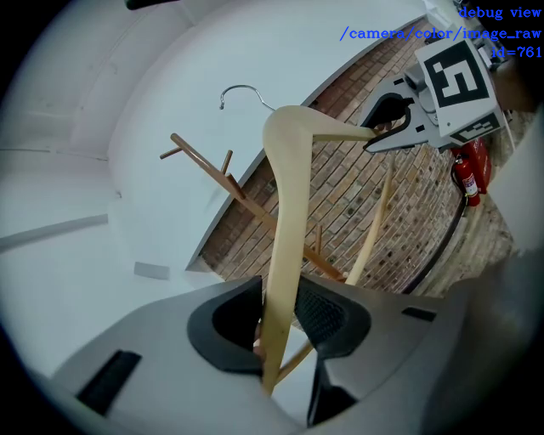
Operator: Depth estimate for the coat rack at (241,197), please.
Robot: 35.2 cm
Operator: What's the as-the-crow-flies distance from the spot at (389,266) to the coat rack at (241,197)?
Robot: 94.1 cm
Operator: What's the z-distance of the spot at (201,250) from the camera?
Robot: 80.7 cm
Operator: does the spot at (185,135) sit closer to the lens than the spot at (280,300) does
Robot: no
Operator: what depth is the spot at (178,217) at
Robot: 61.5 cm
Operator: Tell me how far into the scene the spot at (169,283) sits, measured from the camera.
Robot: 60.3 cm
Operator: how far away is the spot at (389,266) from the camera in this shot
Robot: 62.2 cm
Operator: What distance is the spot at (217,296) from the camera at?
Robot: 6.5 cm
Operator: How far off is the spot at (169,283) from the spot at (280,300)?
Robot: 89.3 cm
